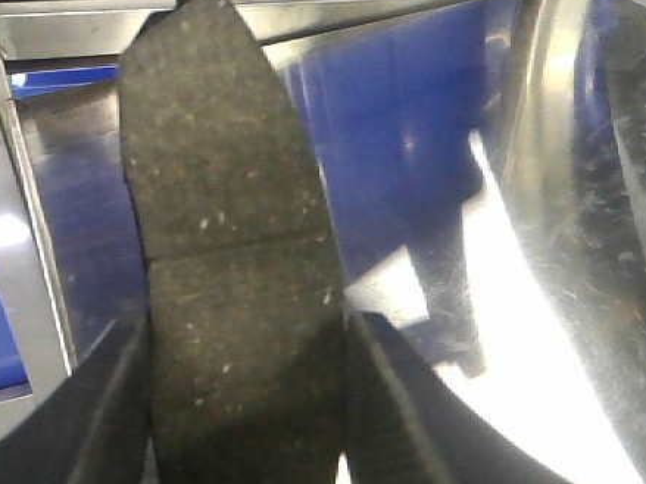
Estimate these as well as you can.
Q1. What's the camera's distance to the surface at column 568, row 339, in inches? A rough figure will do. Write numbers in words.
A1. Sixteen inches

Q2. I want to know how far the surface at column 542, row 168 is from the surface at column 458, row 337. Answer in inches. A rough figure will do. Write numbers in words.
A2. Seven inches

Q3. distance from camera to the surface at column 589, row 346, in inches? A rough figure will do. Write numbers in words.
A3. Sixteen inches

